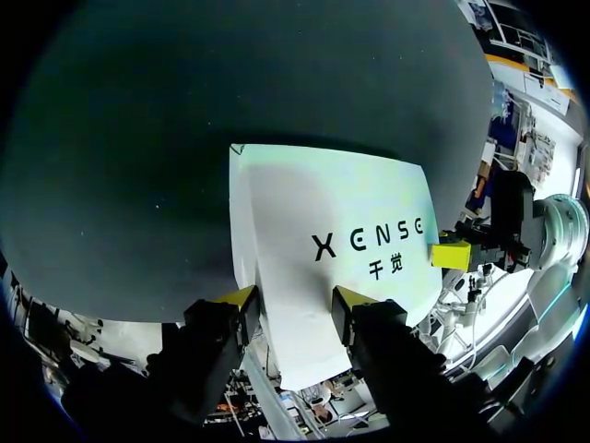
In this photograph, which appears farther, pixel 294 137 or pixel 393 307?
pixel 294 137

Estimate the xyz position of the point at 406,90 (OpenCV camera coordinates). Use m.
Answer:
(0.131, -0.151, 0.170)

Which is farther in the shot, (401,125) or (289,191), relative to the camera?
(401,125)

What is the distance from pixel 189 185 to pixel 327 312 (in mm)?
142

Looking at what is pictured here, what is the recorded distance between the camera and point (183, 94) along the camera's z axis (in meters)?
0.102

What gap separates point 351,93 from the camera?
152 mm

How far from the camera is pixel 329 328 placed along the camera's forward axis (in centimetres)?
12.0

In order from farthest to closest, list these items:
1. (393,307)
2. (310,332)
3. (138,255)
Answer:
1. (138,255)
2. (310,332)
3. (393,307)

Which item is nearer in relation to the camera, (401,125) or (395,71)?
(395,71)

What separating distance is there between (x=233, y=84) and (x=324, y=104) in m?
0.079

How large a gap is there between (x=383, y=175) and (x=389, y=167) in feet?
0.049

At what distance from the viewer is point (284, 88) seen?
5.11 inches

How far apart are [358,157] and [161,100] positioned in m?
0.164

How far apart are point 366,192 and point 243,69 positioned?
137 millimetres

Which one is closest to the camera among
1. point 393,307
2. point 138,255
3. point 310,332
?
point 393,307

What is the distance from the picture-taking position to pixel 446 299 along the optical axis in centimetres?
260.6

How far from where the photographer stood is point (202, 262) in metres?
0.180

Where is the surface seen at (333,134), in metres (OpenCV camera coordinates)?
(0.034, -0.077, 0.168)

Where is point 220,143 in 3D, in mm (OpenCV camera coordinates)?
(-58, -56, 134)

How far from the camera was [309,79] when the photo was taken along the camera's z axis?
0.132 metres

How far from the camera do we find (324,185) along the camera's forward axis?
0.449 ft

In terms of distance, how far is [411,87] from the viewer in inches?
6.69

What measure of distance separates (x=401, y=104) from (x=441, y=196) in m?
0.250
